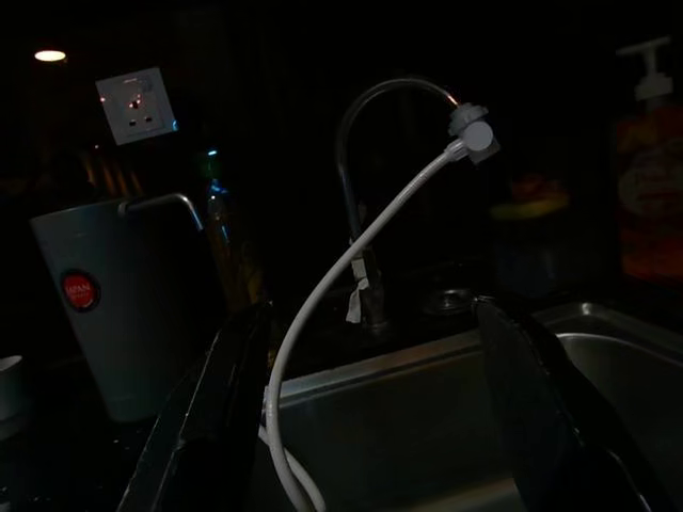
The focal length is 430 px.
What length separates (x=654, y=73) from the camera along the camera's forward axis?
470 millimetres

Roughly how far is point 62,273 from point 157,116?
22.2cm

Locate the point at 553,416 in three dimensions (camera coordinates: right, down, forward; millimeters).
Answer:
(33, 27, 69)

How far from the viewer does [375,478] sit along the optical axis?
50.2cm

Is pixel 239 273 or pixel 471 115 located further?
pixel 239 273

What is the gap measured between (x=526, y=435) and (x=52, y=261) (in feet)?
1.588

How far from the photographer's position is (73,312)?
0.439m

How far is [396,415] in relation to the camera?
49.9 centimetres

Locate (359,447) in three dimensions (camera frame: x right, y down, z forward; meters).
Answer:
(0.018, 0.231, 0.496)

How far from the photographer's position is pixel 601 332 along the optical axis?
481 mm

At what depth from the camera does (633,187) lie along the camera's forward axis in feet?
1.610

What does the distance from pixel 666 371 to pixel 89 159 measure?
67.4 centimetres

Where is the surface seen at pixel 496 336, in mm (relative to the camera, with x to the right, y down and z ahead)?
(32, 19, 92)

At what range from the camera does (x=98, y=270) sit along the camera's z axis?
0.428 m

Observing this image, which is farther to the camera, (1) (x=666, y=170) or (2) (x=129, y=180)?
(2) (x=129, y=180)

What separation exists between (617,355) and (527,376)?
1.529 ft

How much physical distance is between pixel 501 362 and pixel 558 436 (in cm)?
2.3

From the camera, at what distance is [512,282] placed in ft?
1.886

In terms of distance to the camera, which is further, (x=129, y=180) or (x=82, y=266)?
(x=129, y=180)

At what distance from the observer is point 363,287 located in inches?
20.19

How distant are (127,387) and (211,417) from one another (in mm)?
453
